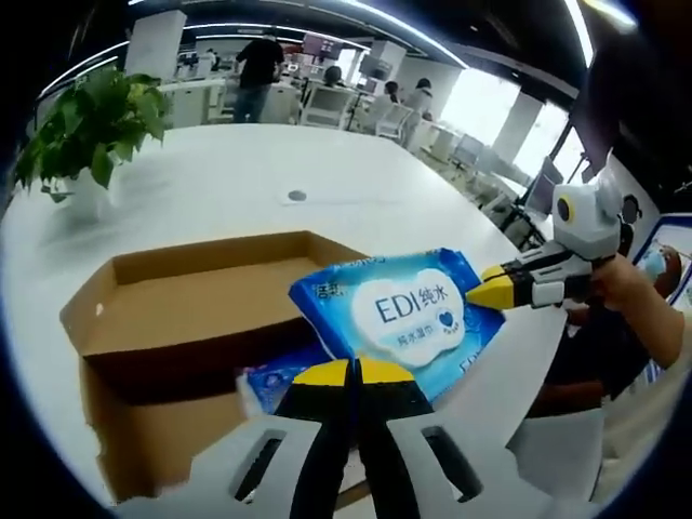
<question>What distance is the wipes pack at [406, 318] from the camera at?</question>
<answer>0.16 metres</answer>
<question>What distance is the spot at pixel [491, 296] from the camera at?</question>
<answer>0.18 metres</answer>
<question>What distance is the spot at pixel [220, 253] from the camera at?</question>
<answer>0.26 metres</answer>
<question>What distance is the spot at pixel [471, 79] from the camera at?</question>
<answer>3.52 metres</answer>
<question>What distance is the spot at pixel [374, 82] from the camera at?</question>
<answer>2.88 metres</answer>
